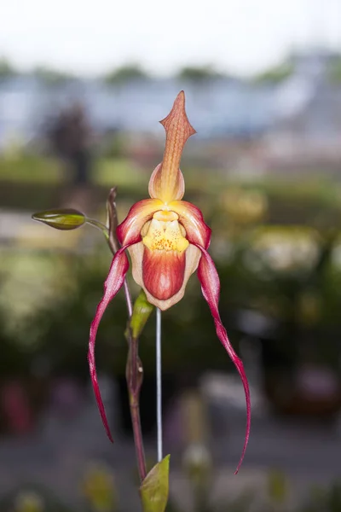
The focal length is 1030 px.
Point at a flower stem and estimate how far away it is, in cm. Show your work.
Position in the image: (132, 346)
Edges: (112, 189), (142, 479)
Apparent size = √((142 − 112)² + (479 − 189)²) = 292 px
Real size ≈ 13.0 cm
Distance from the camera = focal length × real size ÷ apparent size = 1030 × 13.0 ÷ 292 = 45.9 cm
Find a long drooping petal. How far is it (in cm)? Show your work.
Position in the image: (213, 302)
Edges: (201, 247), (237, 471)
Apparent size = √((237 − 201)² + (471 − 247)²) = 227 px
Real size ≈ 9.4 cm
Distance from the camera = focal length × real size ÷ apparent size = 1030 × 9.4 ÷ 227 = 42.7 cm
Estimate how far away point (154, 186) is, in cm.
43.6
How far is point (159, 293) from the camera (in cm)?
43.7
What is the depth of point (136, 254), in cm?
44.7
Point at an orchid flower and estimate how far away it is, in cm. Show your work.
Position in the image: (167, 250)
Edges: (177, 96), (236, 470)
Apparent size = √((236 − 177)² + (470 − 96)²) = 379 px
Real size ≈ 16.0 cm
Distance from the camera = focal length × real size ÷ apparent size = 1030 × 16.0 ÷ 379 = 43.5 cm
